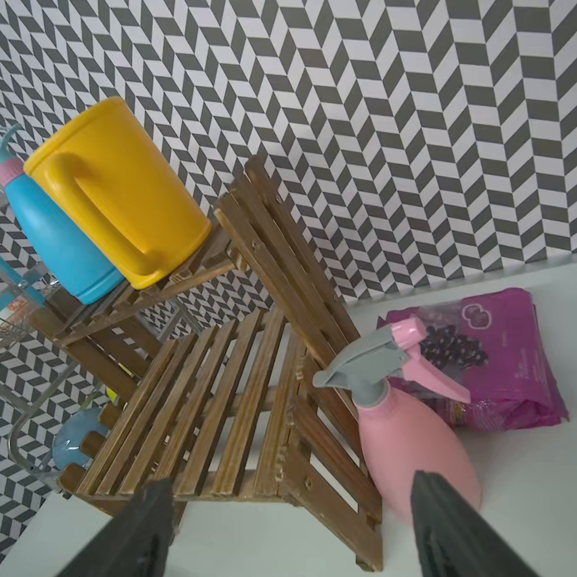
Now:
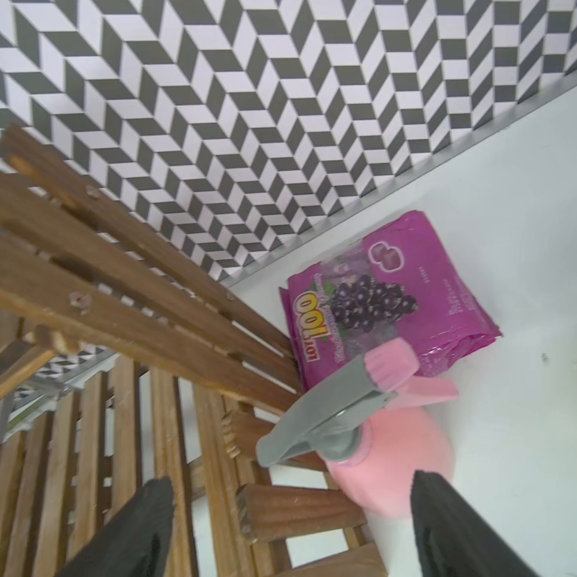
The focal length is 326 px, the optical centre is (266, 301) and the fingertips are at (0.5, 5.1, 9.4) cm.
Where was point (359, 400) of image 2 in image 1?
[381, 346]
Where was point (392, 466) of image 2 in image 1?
[403, 448]
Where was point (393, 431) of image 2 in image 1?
[413, 416]
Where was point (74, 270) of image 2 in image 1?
[257, 231]
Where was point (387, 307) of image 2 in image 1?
[462, 355]
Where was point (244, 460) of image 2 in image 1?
[303, 388]
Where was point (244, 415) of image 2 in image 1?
[313, 366]
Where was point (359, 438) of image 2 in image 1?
[382, 395]
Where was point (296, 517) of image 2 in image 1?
[323, 445]
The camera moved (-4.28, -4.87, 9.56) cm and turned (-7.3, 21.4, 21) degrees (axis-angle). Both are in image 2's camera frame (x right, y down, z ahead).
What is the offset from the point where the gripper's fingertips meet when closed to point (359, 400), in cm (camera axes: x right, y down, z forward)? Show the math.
Same point in image 1: (381, 346)
Lens distortion: small
With the camera's turn undone = (381, 346) rotated by (7.3, -21.4, -21) degrees = (257, 283)
Disparity in y = 283 − 400 = -117 px
Pixels from centre = 283 − 301 = -18 px
Depth = (focal length × move down − pixels from centre × move ahead) ÷ disparity = (326 × (-4.87) − (-18) × 9.56) ÷ (-117) = (-1587.62 − (-172.08)) ÷ (-117) = -1415.54 ÷ (-117) = 12.1 cm
Right of the camera ≈ 3.4 cm
Down from the camera ≈ 3.4 cm
From the fingertips = (right, down, depth) − fingertips = (3.4, 3.4, 12.1) − (0.5, 5.1, 9.4) = (2.9, -1.7, 2.7) cm
Would the fingertips close on that exact spot? no
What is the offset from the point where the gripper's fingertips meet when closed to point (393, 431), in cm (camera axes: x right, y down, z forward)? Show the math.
Same point in image 1: (413, 416)
Lens distortion: small
With the camera's turn undone = (413, 416) rotated by (7.3, -21.4, -21) degrees = (302, 331)
Disparity in y = 331 − 431 = -100 px
Pixels from centre = 331 − 301 = 30 px
Depth = (focal length × move down − pixels from centre × move ahead) ÷ disparity = (326 × (-4.87) − 30 × 9.56) ÷ (-100) = (-1587.62 − 286.8) ÷ (-100) = -1874.42 ÷ (-100) = 18.7 cm
Right of the camera ≈ 7.2 cm
Down from the camera ≈ 7.0 cm
From the fingertips = (right, down, depth) − fingertips = (7.2, 7.0, 18.7) − (0.5, 5.1, 9.4) = (6.7, 1.9, 9.3) cm
Would the fingertips close on that exact spot? no
